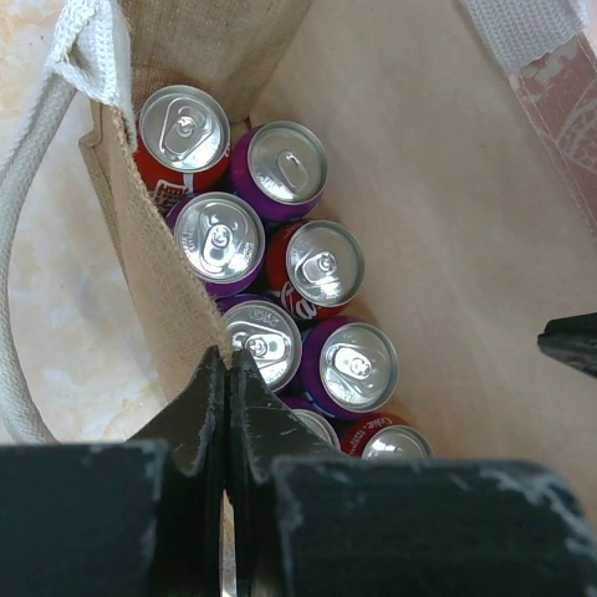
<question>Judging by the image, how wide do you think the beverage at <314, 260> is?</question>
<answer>6.1 cm.</answer>
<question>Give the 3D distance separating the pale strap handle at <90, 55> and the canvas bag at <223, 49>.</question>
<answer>14.4 cm.</answer>
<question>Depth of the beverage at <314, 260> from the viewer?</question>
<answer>28.8 cm.</answer>
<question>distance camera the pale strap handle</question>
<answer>13.2 cm.</answer>
